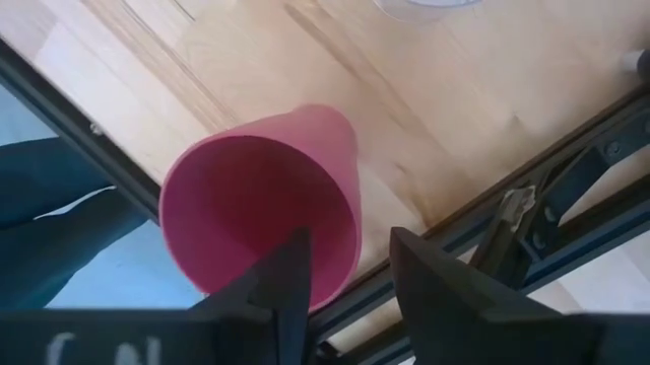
Prompt: What's the depth to the red cup at (221,212)? I need it in centimeters. Tell me briefly.
Response: About 15.3 cm.

Prompt: So if I just push forward from here, do I pass within 3 cm of the red cup at (221,212)?
Response: No

